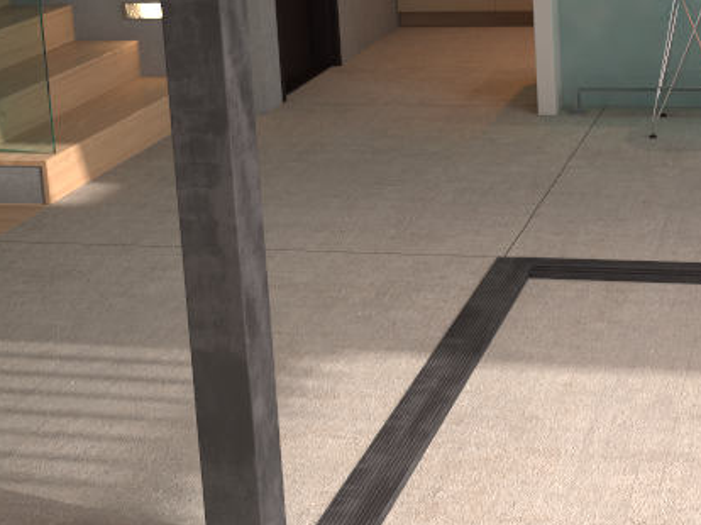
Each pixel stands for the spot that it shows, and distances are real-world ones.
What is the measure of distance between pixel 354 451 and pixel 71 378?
0.96 m

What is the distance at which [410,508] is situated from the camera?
136 inches

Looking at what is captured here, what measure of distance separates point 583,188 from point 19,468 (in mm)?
2479

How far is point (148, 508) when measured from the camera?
353 cm

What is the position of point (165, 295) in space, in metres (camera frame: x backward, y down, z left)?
(-4.81, 0.09, 0.57)

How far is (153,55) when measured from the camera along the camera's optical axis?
23.3ft

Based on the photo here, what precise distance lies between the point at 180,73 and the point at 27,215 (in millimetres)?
2981

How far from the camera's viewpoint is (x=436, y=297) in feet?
15.1

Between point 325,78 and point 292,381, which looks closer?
point 292,381

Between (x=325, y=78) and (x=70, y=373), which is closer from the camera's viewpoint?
(x=70, y=373)

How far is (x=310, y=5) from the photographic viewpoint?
25.6 feet

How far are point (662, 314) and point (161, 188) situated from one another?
2.31 meters

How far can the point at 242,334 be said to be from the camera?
9.94 ft

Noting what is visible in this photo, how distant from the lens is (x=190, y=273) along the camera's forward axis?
119 inches

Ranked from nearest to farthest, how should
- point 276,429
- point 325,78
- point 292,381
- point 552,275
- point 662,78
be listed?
1. point 276,429
2. point 292,381
3. point 552,275
4. point 662,78
5. point 325,78

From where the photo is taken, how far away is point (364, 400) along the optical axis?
395cm

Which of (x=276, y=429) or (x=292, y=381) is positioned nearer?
(x=276, y=429)

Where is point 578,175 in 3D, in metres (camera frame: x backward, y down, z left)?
(-5.67, -0.32, -0.86)

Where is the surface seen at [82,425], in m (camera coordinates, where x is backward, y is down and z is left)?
(-3.97, 0.39, 0.66)

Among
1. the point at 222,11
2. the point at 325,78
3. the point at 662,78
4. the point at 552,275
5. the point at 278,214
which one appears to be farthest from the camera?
the point at 325,78

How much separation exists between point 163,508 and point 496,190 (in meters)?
2.39

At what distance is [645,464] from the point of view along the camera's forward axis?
353 centimetres

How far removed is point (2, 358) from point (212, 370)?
5.03 feet
